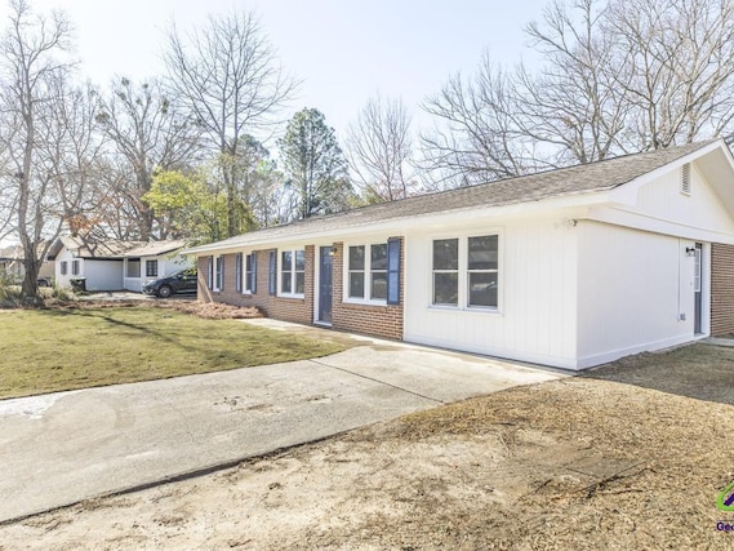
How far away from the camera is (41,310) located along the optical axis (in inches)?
672

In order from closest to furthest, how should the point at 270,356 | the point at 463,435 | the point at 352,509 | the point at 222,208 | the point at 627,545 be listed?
the point at 627,545, the point at 352,509, the point at 463,435, the point at 270,356, the point at 222,208

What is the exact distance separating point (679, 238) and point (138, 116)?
3347 centimetres

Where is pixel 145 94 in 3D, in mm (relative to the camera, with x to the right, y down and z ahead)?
(-15203, -12398, 31560)

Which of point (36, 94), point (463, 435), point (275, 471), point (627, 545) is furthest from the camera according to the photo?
point (36, 94)

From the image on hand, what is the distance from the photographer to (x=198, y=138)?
27.8 metres

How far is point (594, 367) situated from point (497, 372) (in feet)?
5.23

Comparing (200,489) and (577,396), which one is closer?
(200,489)

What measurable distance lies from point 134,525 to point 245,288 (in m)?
14.0

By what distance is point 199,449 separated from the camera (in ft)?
12.1

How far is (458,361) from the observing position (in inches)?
280

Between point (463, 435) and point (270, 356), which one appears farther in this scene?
point (270, 356)

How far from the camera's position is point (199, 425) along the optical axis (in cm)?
430

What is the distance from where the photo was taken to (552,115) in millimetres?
20290

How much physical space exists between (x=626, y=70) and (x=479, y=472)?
21406mm

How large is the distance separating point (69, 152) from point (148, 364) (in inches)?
769

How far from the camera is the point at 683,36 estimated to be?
17.3 meters

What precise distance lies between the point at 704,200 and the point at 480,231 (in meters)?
5.52

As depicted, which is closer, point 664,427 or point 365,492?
point 365,492

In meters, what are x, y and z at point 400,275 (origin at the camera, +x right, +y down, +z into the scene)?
(0.70, 0.00, 9.36)

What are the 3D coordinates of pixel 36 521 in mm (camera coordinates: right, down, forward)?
(-1897, 1418, 2665)

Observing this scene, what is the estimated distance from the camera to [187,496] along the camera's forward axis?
2950mm

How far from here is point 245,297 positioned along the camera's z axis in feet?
52.5
